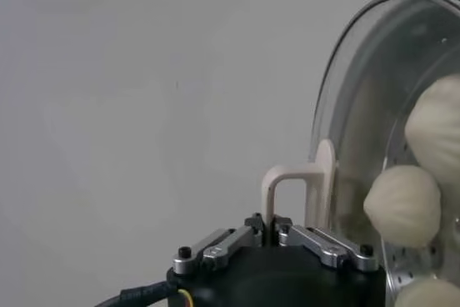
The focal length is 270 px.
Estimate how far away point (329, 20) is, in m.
0.502
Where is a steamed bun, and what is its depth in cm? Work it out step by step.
Position in the image: (402, 200)
Edges: (398, 244), (407, 165)
Size in the image = √((407 - 398)² + (244 - 165)²) = 80 px
Physical size ≈ 7.4 cm
Distance = focal length × physical size / size in the image = 270 × 7.4 / 80 = 25.0 cm
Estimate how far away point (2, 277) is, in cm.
57.2
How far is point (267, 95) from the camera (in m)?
0.517
